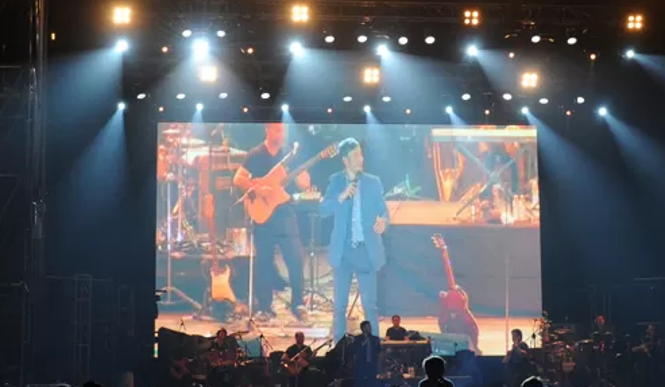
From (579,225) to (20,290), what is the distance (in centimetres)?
1282

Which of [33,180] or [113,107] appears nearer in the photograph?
[33,180]

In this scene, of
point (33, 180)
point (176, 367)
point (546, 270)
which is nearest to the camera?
point (33, 180)

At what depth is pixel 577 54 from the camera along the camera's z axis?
23.9 metres

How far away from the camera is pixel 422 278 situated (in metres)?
24.0

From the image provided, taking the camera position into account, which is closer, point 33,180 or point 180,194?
point 33,180

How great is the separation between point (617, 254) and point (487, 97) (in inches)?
156

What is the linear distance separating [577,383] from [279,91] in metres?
7.85

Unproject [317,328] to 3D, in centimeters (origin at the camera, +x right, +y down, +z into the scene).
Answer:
(-27, 244, 2353)

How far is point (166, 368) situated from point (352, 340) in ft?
10.2

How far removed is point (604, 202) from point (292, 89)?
21.5 ft

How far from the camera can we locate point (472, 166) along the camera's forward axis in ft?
80.1

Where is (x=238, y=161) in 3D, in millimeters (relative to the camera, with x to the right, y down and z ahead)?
(-1736, -597, 23847)

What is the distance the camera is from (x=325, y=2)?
20621 millimetres

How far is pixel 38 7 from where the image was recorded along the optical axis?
16.6 metres

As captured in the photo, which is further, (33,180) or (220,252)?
(220,252)

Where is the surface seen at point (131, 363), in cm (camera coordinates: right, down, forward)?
(-339, 287, 2204)

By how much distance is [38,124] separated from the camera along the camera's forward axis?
16.6 m

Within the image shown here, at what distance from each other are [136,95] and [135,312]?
398 cm

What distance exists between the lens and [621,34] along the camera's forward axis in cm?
2293

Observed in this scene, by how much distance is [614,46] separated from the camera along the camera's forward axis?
23611mm

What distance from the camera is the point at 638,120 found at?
79.5 ft

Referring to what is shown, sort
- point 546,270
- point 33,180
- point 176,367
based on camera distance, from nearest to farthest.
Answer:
point 33,180 → point 176,367 → point 546,270
